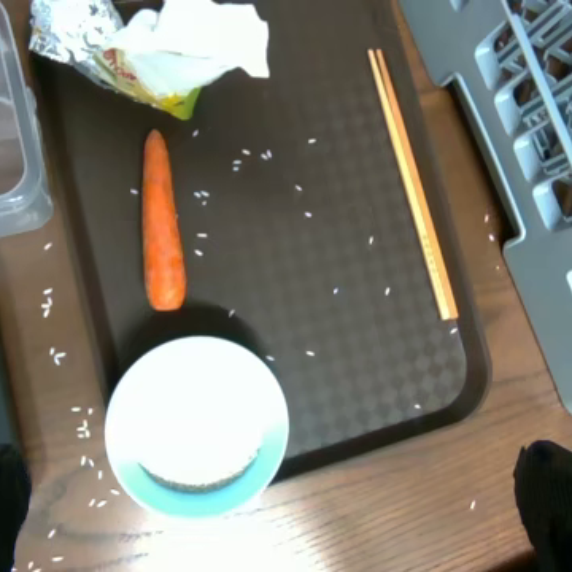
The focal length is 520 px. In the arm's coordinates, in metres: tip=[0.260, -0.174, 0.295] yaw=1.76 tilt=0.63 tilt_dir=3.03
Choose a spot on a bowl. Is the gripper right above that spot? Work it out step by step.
Bowl: pixel (197, 382)
Where the gripper would land: (187, 389)
Offset right in the picture ≈ 0.006 m
Offset up in the picture ≈ 0.005 m
Picture right, in the arm's axes = (cos(yaw), sin(yaw)) = (cos(1.76), sin(1.76)) = (-0.188, 0.982)
Picture up, in the arm's axes = (-sin(yaw), cos(yaw)) = (-0.982, -0.188)
Move = offset right × picture right + offset up × picture up = 0.006 × (-0.188, 0.982) + 0.005 × (-0.982, -0.188) = (-0.006, 0.005) m
New position = tip + move = (0.260, -0.174) + (-0.006, 0.005) = (0.254, -0.169) m
Length of the move = √((-0.006)² + 0.005²) = 0.008 m
Lined up (within 0.02 m)? 0.008 < 0.02, so yes
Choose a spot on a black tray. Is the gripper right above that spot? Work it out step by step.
Black tray: pixel (391, 382)
Where the gripper would land: (187, 389)
Offset right in the picture ≈ 0.163 m
Offset up in the picture ≈ 0.003 m
Picture right, in the arm's axes = (cos(yaw), sin(yaw)) = (cos(1.76), sin(1.76)) = (-0.188, 0.982)
Picture up, in the arm's axes = (-sin(yaw), cos(yaw)) = (-0.982, -0.188)
Move = offset right × picture right + offset up × picture up = 0.163 × (-0.188, 0.982) + 0.003 × (-0.982, -0.188) = (-0.034, 0.160) m
New position = tip + move = (0.260, -0.174) + (-0.034, 0.160) = (0.226, -0.014) m
Length of the move = √((-0.034)² + 0.160²) = 0.164 m
Lined up (within 0.02 m)? 0.164 ≥ 0.02, so no
